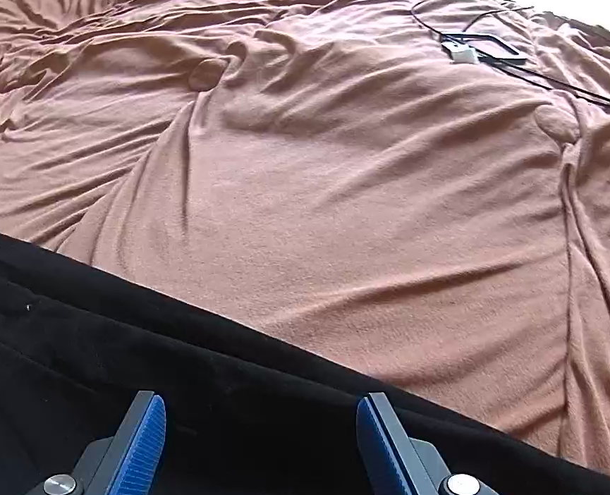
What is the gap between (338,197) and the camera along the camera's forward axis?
38.2 cm

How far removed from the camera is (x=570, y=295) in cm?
30.7

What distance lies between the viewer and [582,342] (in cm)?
28.0

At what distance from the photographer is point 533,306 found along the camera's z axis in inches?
11.84

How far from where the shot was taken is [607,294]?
306 millimetres

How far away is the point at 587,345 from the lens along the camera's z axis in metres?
0.278
